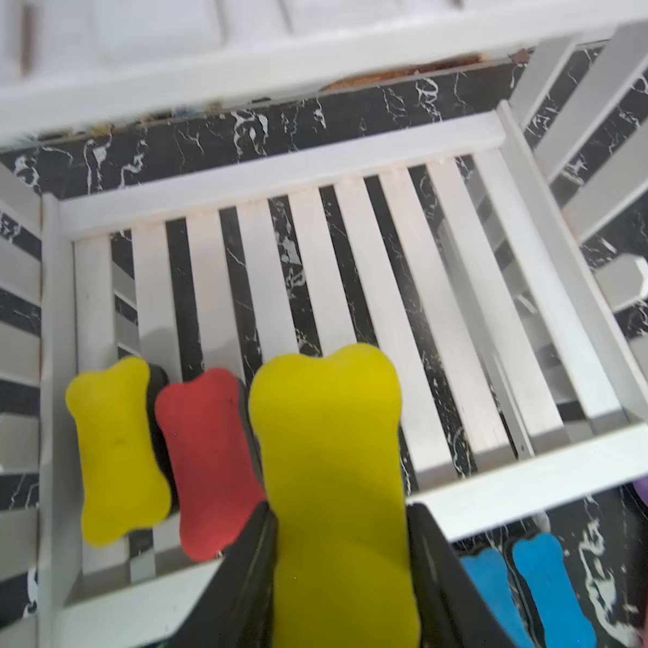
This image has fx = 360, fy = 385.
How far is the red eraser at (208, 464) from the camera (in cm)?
14.7
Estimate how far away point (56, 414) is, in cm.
16.6
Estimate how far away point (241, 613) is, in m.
0.065
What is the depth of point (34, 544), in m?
0.146
